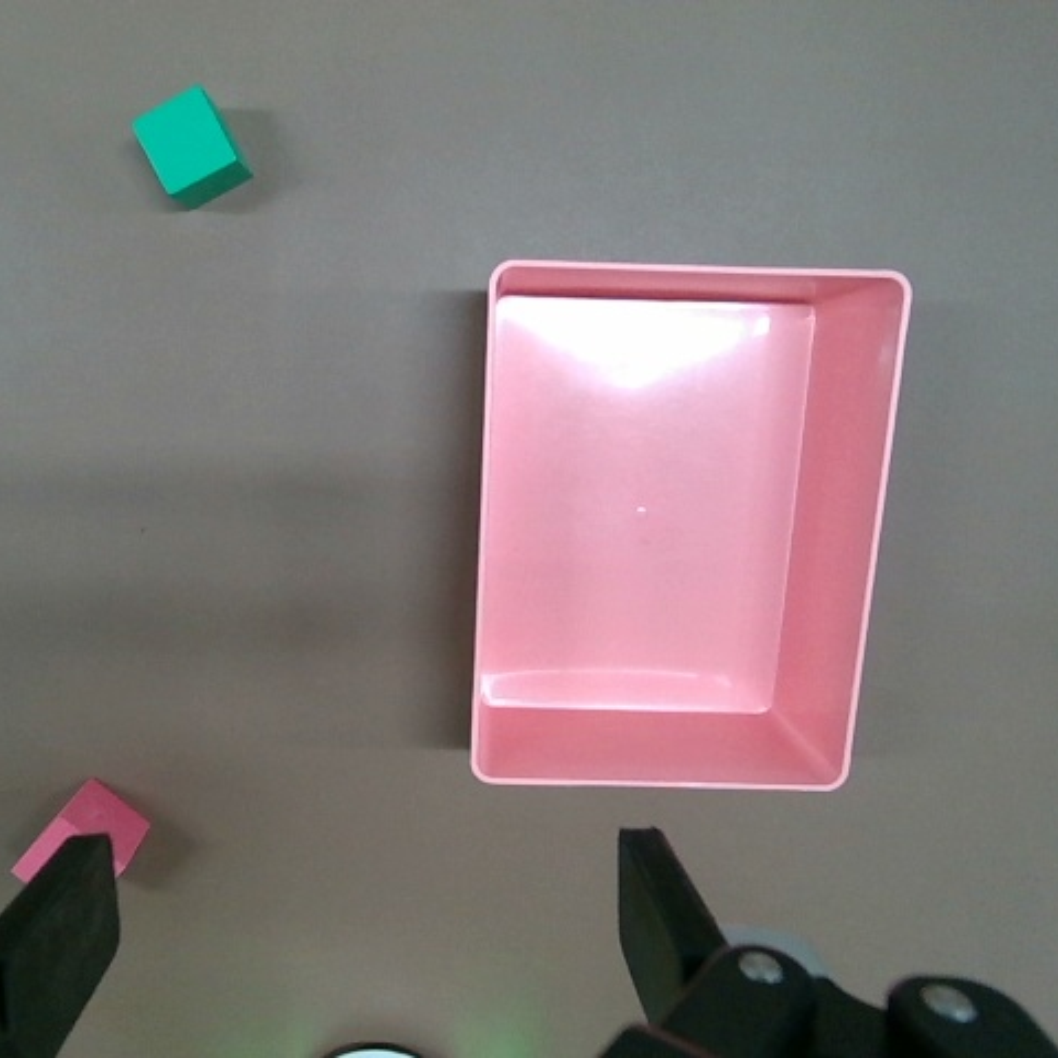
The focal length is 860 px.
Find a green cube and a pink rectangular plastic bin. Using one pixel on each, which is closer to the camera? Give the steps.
Green cube: pixel (186, 142), depth ≈ 51.2 cm
Pink rectangular plastic bin: pixel (691, 419), depth ≈ 59.1 cm
Depths: 51.2 < 59.1
Answer: green cube
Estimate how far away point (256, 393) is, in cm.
59.4
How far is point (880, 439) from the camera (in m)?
0.50
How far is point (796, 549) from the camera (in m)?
0.60
